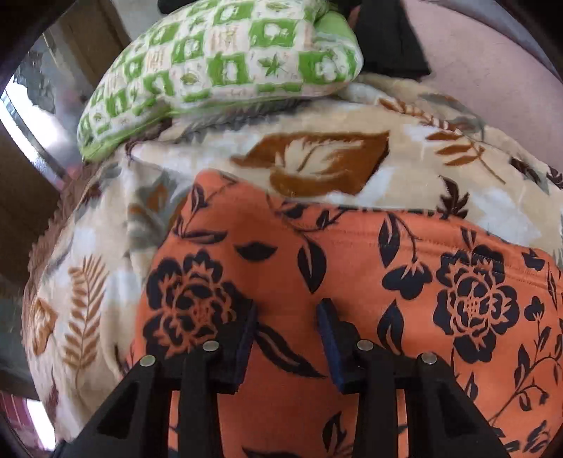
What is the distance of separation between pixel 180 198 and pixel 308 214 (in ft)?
0.45

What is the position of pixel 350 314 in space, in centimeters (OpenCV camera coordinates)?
(3.3, 3.4, 10.2)

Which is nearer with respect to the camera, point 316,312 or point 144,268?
point 316,312

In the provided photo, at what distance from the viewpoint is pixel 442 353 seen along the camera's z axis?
84 millimetres

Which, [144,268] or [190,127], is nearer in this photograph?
[144,268]

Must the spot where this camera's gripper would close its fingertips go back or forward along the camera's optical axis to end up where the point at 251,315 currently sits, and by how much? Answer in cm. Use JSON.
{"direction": "back", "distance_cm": 3.3}

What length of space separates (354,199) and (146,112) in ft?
1.01

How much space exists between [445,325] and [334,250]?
0.08 m

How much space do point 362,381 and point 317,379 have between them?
3.3cm

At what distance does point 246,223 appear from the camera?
0.440ft

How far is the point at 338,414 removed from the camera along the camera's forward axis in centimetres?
7.7

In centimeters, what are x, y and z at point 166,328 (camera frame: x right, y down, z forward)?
(-6.8, 4.6, 10.4)

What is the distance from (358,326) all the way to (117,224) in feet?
0.89

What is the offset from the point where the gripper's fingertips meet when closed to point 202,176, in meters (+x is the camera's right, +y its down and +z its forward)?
(-0.064, -0.091, 0.021)

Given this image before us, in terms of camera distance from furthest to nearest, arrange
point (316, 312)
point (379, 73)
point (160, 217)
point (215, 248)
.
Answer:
1. point (379, 73)
2. point (160, 217)
3. point (215, 248)
4. point (316, 312)

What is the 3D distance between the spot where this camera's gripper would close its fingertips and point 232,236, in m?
0.06

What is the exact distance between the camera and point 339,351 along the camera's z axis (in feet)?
0.24

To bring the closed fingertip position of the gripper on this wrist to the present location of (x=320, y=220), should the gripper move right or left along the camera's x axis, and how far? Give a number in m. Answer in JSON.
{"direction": "right", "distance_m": 0.021}

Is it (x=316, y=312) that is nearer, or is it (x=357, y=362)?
(x=357, y=362)

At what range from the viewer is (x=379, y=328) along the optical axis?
95mm

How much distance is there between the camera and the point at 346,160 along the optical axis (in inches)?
6.63

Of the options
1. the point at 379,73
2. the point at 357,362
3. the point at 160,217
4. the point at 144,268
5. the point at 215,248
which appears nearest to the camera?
the point at 357,362

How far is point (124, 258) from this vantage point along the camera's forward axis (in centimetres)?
17.3

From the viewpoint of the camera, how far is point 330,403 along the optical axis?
0.08 meters

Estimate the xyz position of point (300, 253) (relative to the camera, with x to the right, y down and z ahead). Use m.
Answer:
(0.009, 0.003, 0.124)

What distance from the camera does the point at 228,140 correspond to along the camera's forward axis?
20.9 centimetres

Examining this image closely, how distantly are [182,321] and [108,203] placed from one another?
0.844 ft
